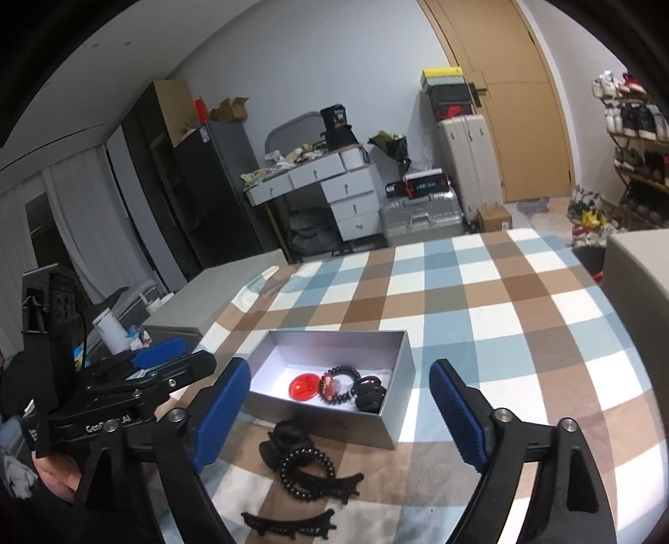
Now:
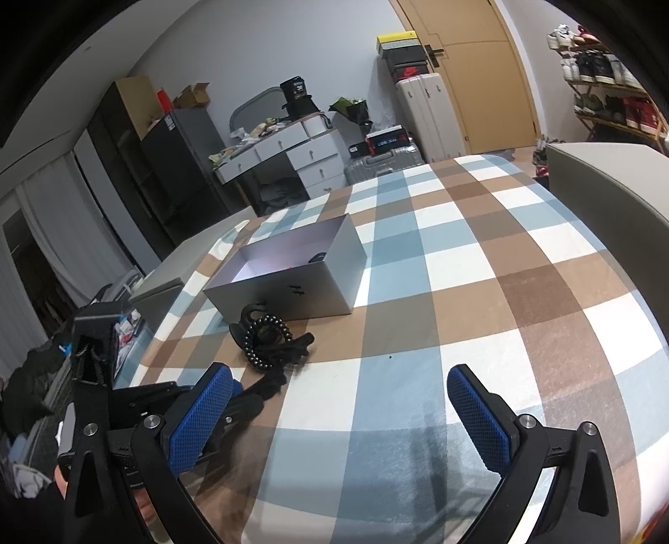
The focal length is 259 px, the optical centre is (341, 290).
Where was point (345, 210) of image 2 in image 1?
[388, 287]
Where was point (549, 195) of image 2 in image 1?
[607, 305]
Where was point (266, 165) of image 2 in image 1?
[299, 193]
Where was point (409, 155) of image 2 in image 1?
[447, 202]
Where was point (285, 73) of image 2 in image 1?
[326, 98]
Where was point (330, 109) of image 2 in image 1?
[369, 142]
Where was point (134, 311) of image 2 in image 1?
[145, 331]
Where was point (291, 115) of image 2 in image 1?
[329, 144]
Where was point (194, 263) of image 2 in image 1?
[215, 311]
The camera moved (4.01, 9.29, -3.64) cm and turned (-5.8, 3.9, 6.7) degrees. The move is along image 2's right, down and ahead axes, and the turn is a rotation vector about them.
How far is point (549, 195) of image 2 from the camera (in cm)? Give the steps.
Same point in image 1: (607, 305)
Lens distortion: too large to triangulate
Estimated depth ≈ 25.8 cm
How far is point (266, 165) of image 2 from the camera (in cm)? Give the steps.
Same point in image 1: (299, 193)
Lens distortion: too large to triangulate
Estimated depth ≈ 202.1 cm
